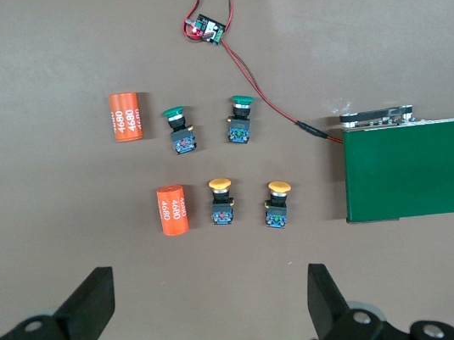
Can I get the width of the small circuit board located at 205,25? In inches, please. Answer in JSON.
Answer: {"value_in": 1.3}
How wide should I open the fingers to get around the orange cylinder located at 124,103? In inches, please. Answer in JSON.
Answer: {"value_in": 1.7}
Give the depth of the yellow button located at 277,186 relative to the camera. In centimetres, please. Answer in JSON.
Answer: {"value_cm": 57.1}
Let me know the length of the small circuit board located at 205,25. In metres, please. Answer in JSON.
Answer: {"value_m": 0.049}
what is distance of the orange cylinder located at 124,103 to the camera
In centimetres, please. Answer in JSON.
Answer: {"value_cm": 54.0}
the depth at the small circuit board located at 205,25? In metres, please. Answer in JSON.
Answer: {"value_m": 0.541}
